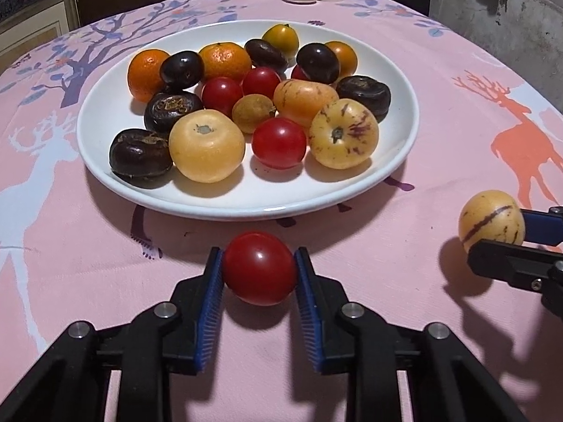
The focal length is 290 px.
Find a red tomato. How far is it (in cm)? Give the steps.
Position in the image: (258, 266)
Edges: (231, 240), (287, 296)
Size in the image = sqrt((287 - 231)^2 + (296 - 240)^2) = 79 px
Actual size: about 3.1 cm
Depth = focal length * actual size / size in the image = 290 * 3.1 / 79 = 11.4 cm
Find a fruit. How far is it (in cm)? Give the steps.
Position in the image: (344, 134)
Edges: (319, 112), (366, 159)
Size in the image = sqrt((366 - 319)^2 + (159 - 112)^2) = 66 px
Actual size: about 3.7 cm
Depth = focal length * actual size / size in the image = 290 * 3.7 / 66 = 16.3 cm
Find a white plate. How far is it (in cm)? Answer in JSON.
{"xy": [258, 192], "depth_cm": 16.4}
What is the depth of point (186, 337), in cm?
7.1
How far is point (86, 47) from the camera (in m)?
0.376
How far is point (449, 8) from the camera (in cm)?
116.9
